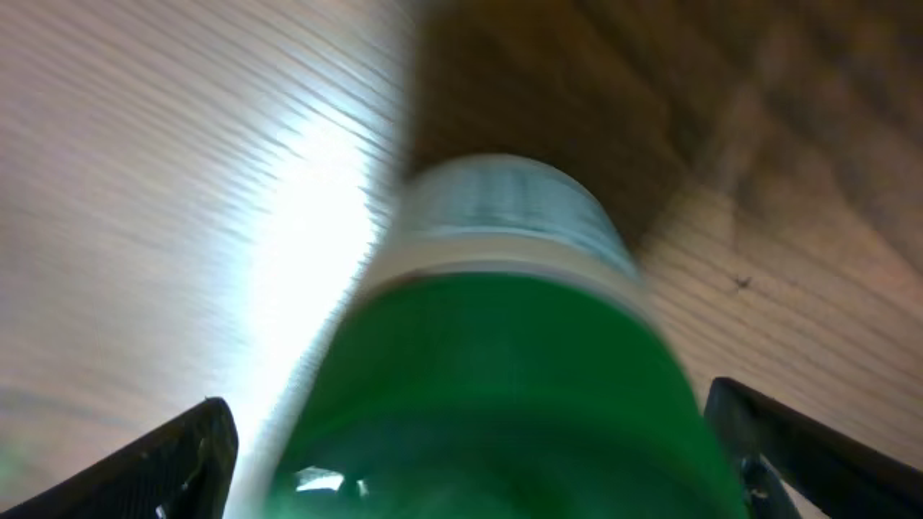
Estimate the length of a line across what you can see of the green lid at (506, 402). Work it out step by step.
Real size: about 3.4 cm
Edge pixels: (506, 491), (507, 275)
Size in the image = sqrt((507 - 506)^2 + (491 - 275)^2) = 216 px
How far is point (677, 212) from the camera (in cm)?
12.3
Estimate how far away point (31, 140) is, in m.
0.130
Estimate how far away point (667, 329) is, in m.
0.141
